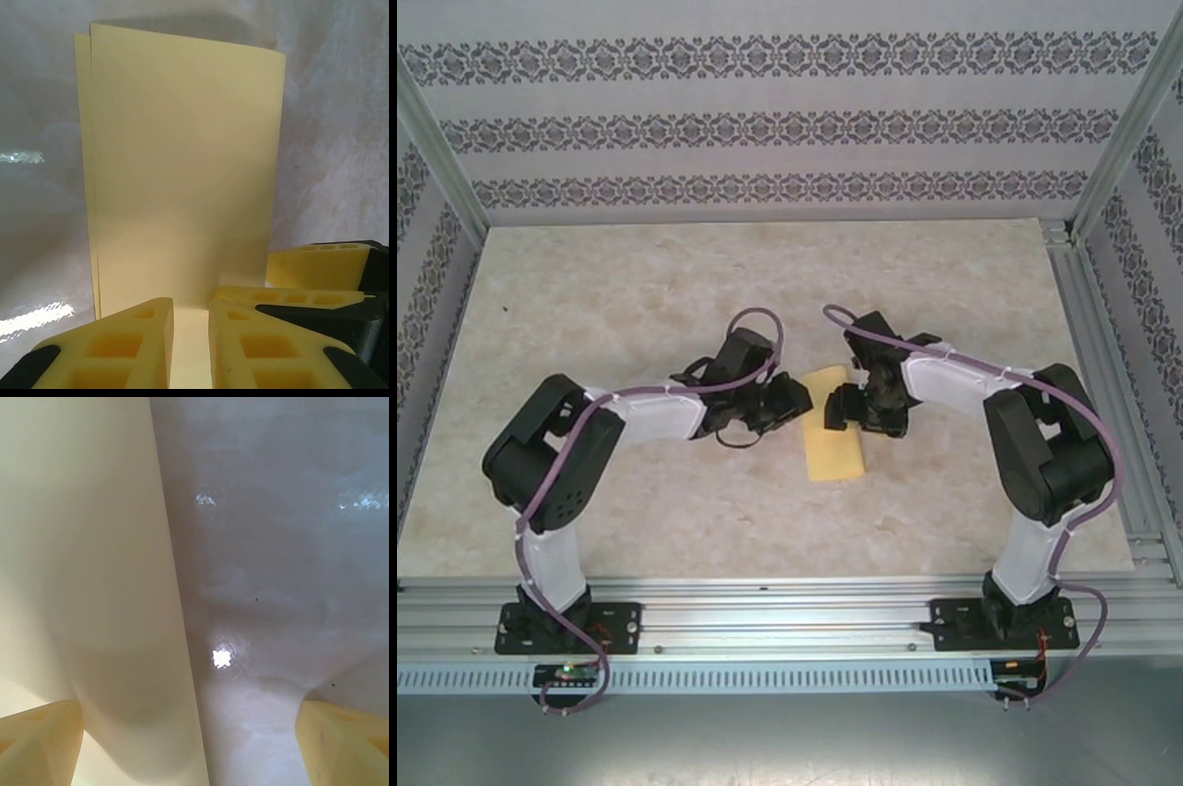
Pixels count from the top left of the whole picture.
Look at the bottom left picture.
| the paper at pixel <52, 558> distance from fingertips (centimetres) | 6 |
